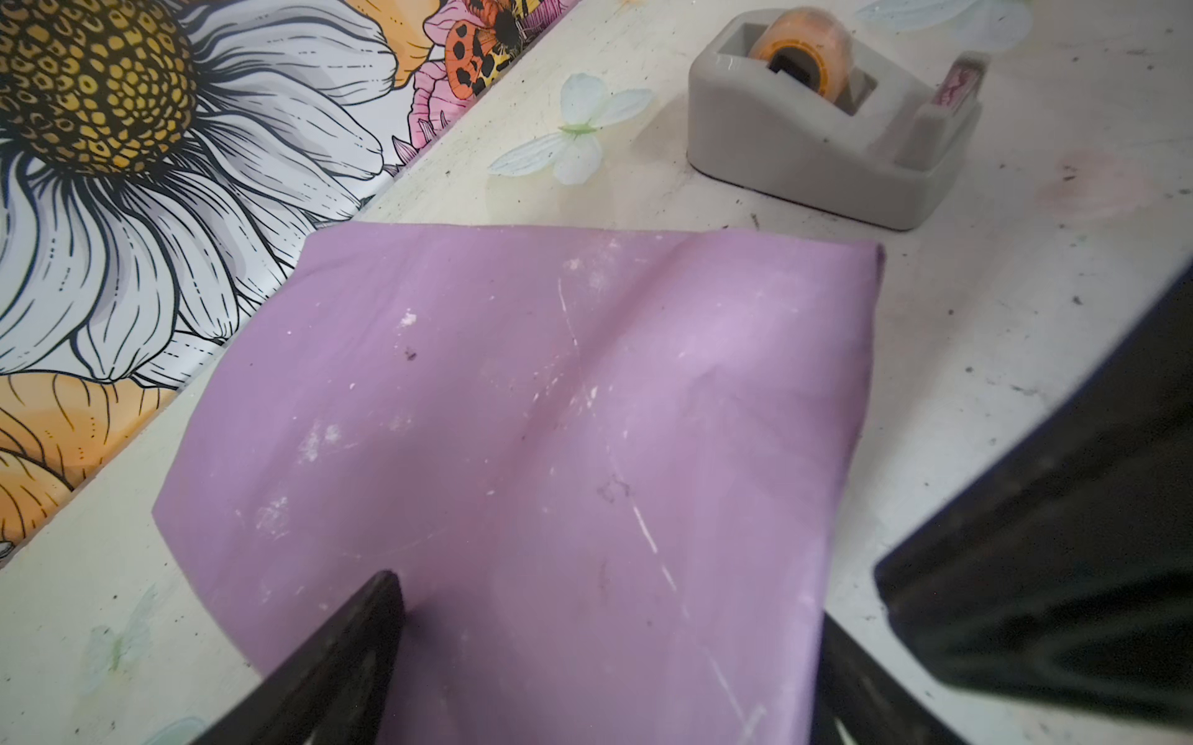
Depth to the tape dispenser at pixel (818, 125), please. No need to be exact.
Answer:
Around 0.18 m
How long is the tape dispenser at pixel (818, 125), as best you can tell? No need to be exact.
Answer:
Around 0.12 m
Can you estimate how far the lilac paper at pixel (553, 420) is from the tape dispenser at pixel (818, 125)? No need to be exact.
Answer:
Around 0.17 m
